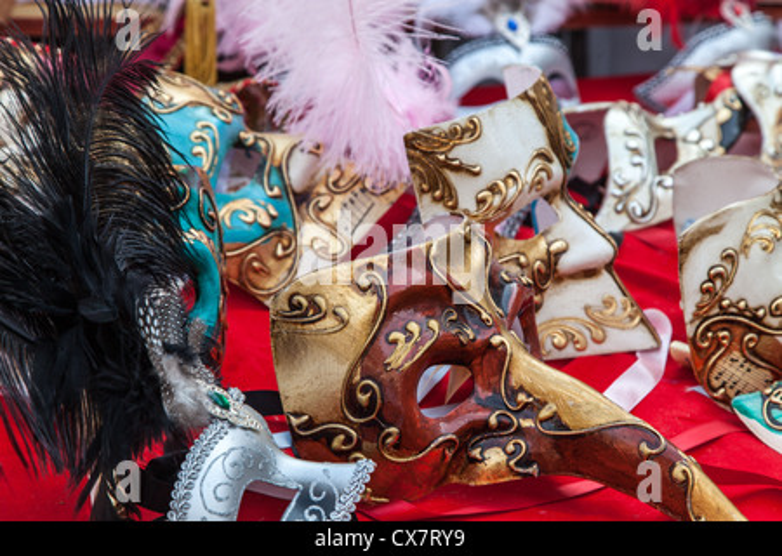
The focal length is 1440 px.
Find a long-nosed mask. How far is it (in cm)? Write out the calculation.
Pixel: (477, 334)
Opposite edges: (271, 306), (737, 515)
Apparent span = √((737 − 271)² + (515 − 306)²) = 511 px
Actual span ≈ 26.6 cm
Depth = focal length × actual span / apparent span = 1440 × 26.6 / 511 = 75.0 cm
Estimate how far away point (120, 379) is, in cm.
68.9
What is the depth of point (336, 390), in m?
0.741
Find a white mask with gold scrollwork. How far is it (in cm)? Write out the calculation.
Pixel: (518, 183)
Opposite edges: (466, 117), (619, 350)
Apparent span = √((619 − 466)² + (350 − 117)²) = 279 px
Actual span ≈ 17.3 cm
Depth = focal length × actual span / apparent span = 1440 × 17.3 / 279 = 89.3 cm
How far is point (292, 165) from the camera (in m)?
1.013
